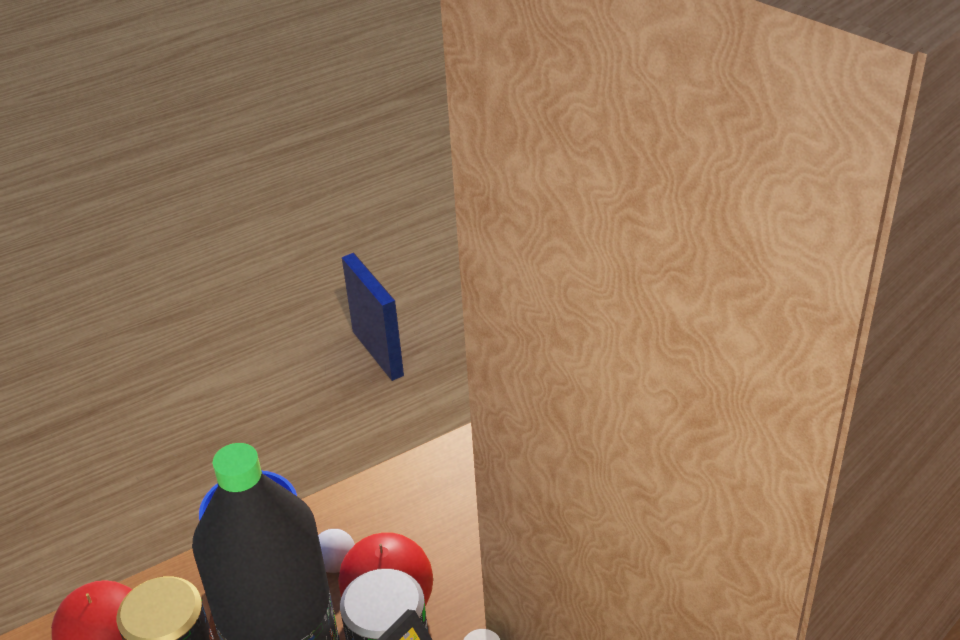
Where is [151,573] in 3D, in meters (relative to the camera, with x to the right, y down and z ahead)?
(-0.305, 0.235, 1.160)

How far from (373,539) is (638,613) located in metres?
0.32

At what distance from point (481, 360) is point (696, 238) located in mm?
237

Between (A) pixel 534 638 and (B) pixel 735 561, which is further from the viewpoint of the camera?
(A) pixel 534 638

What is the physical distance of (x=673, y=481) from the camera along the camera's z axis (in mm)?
733

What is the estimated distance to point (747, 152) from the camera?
56.3 cm

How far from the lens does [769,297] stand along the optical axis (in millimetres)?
600

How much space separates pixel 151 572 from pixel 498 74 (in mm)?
696

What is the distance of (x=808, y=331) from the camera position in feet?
1.95

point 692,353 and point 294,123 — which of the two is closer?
point 692,353

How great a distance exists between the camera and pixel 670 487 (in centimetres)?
73.8

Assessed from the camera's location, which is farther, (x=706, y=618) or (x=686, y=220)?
(x=706, y=618)

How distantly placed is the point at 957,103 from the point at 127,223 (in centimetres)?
290.9

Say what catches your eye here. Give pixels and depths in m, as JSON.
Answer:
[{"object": "bottle", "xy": [261, 556], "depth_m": 0.853}]

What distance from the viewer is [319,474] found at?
2523 millimetres

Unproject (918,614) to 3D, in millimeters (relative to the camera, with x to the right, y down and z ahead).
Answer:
(330, 222, 943)

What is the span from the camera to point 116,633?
103.8cm

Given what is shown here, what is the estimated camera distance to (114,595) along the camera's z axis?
3.461 ft
